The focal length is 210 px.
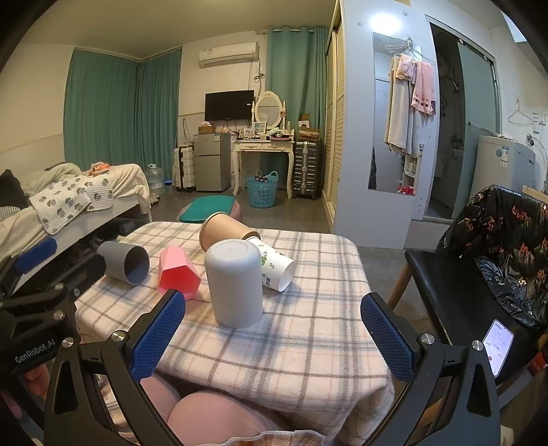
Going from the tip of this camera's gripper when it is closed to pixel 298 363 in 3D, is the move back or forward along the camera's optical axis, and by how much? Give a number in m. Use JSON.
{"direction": "forward", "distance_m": 0.081}

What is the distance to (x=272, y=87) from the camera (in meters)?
2.445

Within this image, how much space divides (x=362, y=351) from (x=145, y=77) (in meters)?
4.476

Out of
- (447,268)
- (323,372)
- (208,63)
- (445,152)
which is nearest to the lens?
(323,372)

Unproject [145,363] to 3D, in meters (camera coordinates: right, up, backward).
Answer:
(-0.051, -0.053, -0.061)

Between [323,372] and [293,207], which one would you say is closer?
[323,372]

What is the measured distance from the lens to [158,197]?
2594mm

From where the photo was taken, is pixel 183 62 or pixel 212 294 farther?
pixel 183 62

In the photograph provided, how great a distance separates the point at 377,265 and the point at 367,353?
126.6 cm

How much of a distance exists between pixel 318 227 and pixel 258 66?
2.451m

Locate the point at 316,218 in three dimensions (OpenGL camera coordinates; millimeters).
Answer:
(419, 117, -2057)

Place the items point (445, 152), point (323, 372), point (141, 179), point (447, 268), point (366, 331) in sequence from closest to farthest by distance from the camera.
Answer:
point (323, 372) < point (366, 331) < point (447, 268) < point (141, 179) < point (445, 152)

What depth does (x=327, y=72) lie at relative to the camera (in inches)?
84.56

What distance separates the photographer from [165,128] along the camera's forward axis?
2958 millimetres

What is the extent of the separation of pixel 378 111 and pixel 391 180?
500 millimetres

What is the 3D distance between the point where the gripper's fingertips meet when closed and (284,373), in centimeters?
14.1

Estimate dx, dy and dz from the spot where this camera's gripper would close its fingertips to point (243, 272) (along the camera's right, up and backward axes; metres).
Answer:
(-0.035, -0.010, -0.103)

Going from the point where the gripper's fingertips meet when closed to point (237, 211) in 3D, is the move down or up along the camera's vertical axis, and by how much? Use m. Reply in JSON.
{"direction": "up", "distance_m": 0.114}

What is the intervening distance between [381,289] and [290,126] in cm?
235.5

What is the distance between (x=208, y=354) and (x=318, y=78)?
3.114 meters

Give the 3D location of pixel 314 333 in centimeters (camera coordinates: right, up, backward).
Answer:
(5.4, -13.5, -25.1)

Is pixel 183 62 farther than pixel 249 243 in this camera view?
Yes

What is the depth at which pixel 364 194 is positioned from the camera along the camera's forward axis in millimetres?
1372

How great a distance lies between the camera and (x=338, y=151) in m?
1.607

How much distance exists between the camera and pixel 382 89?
106.0 cm

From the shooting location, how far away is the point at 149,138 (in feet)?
10.048

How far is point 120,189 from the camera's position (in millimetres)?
1334
